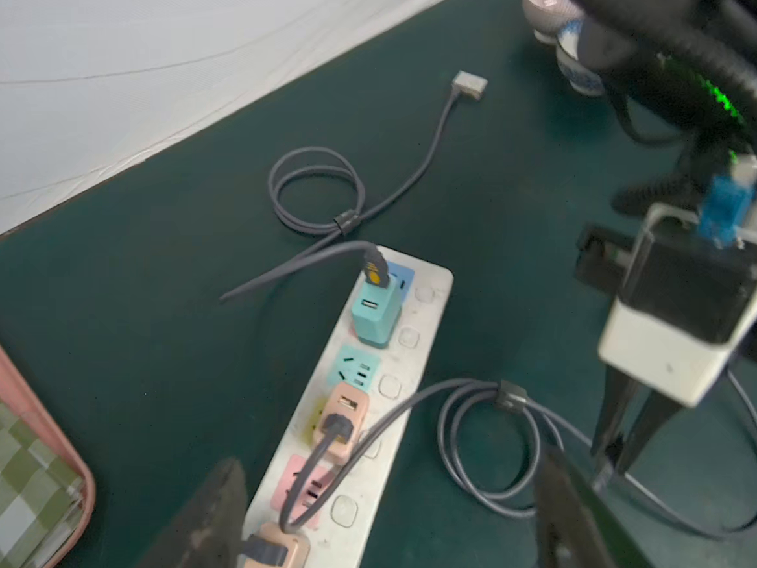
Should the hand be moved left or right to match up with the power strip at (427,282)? right
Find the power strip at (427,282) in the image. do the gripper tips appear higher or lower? lower
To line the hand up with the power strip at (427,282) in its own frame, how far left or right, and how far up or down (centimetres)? 4.8cm to the right and 11.7cm down
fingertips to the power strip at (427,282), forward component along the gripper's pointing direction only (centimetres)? 26.2cm
